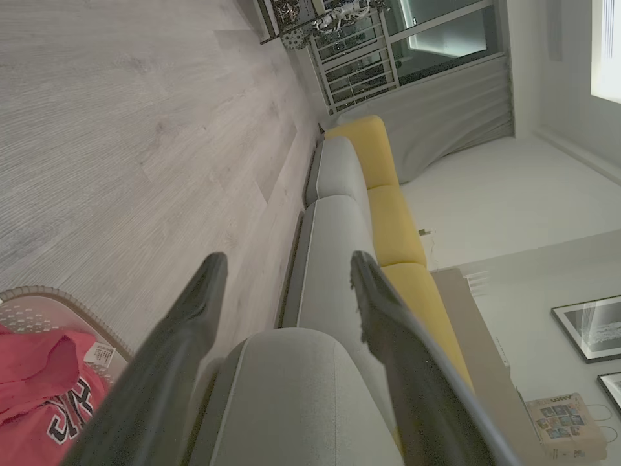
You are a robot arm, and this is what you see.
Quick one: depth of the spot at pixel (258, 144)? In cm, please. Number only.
153.0
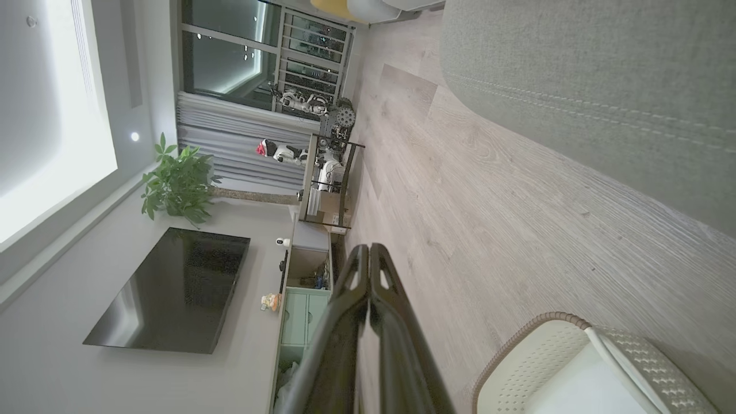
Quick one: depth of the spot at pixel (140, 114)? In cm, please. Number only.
327.9
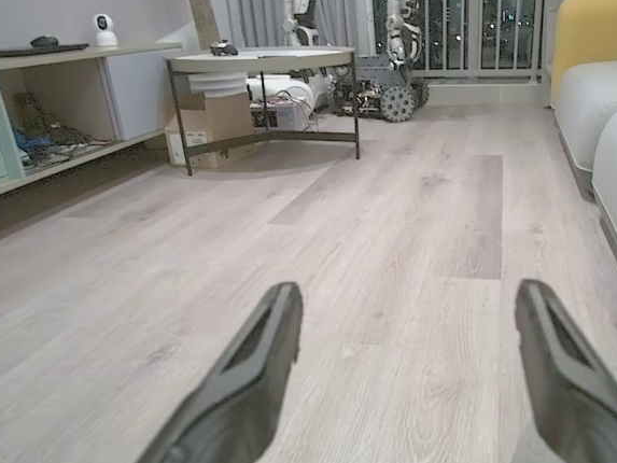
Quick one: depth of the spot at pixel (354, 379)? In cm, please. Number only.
96.6
